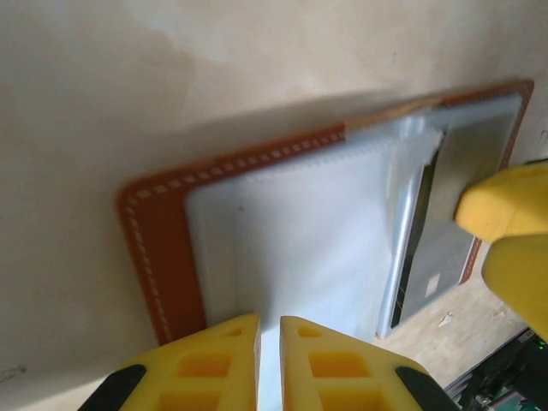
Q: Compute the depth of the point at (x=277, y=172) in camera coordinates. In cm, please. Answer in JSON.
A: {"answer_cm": 8.1}
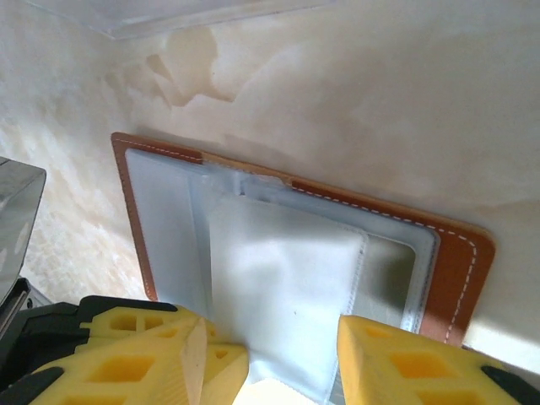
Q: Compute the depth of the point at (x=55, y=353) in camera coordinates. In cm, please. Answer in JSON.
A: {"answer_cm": 11.4}
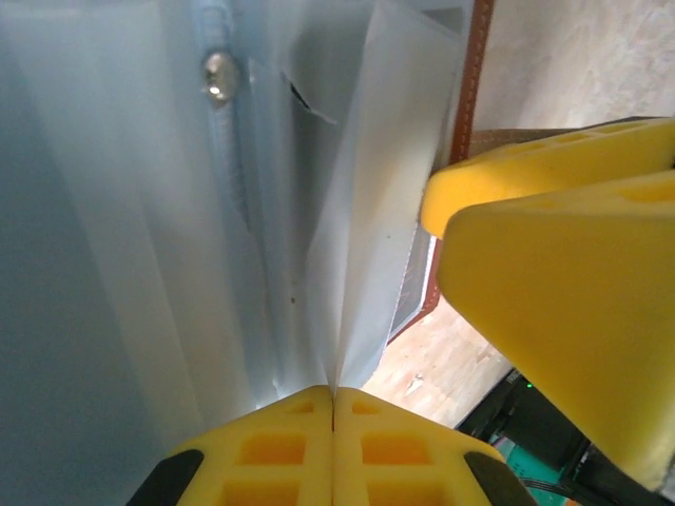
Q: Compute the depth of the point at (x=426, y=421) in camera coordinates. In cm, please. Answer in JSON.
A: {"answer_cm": 7.4}
